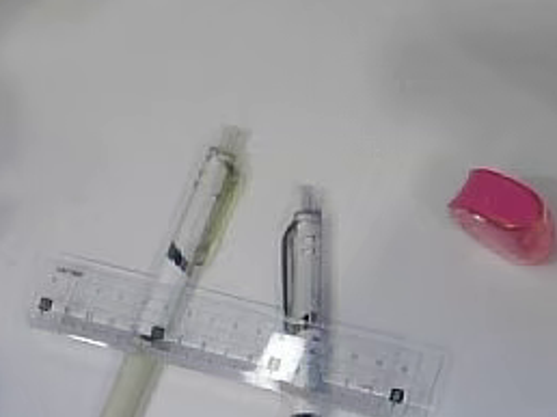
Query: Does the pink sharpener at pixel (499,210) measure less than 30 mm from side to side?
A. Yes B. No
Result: B.
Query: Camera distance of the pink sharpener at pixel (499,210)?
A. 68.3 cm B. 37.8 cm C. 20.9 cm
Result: B.
